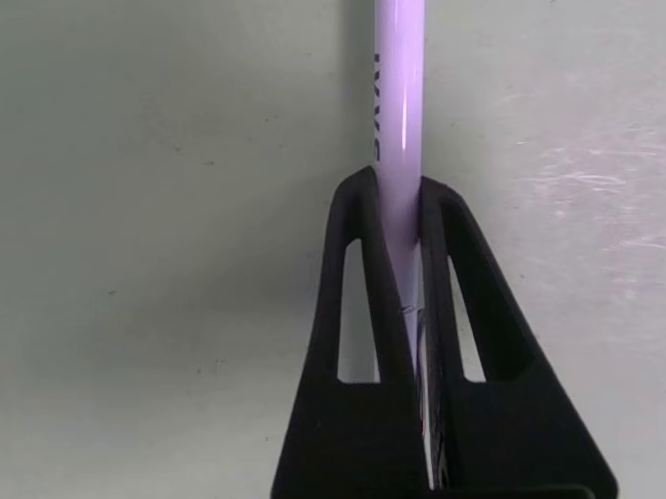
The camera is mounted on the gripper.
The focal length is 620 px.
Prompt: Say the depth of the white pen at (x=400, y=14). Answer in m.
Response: 0.117 m.

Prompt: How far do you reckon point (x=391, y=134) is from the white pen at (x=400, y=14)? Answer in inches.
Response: 0.9 in.

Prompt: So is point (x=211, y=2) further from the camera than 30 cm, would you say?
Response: No.

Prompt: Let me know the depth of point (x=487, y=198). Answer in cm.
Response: 13.4 cm.

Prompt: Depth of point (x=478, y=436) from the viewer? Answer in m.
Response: 0.076 m.

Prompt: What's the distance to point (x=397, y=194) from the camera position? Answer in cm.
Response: 12.6 cm.

